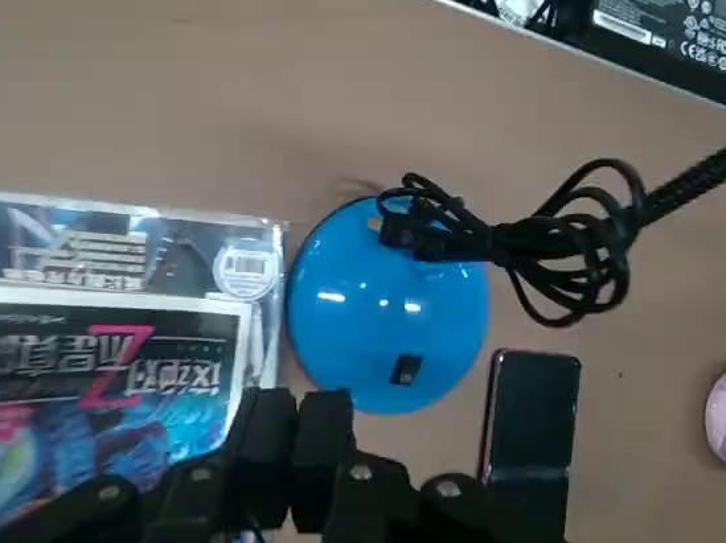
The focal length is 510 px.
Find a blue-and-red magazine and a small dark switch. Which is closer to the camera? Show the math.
Blue-and-red magazine: pixel (74, 329), depth ≈ 23.8 cm
Small dark switch: pixel (405, 370), depth ≈ 29.6 cm
Comparison: 23.8 < 29.6
Closer to the camera: blue-and-red magazine
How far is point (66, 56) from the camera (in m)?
0.267
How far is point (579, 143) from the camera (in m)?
0.385
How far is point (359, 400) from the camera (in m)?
0.315
